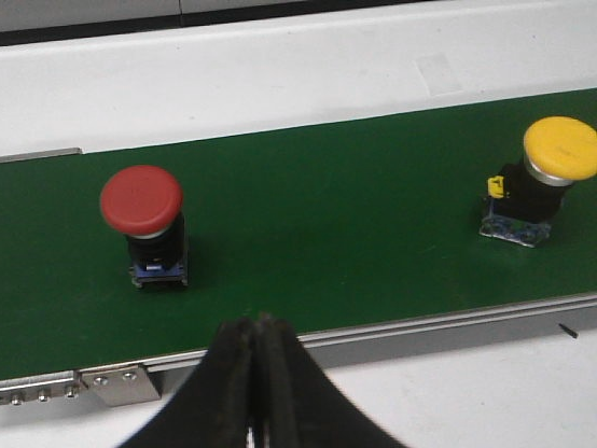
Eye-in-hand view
Q: Horizontally in the photo, is the path from the red button at pixel (142, 196) to the yellow button at pixel (559, 142) to the right or to the left?
A) left
B) right
A: B
Q: Is the red button at pixel (142, 196) narrower than 2 cm or not?
A) Yes
B) No
A: B
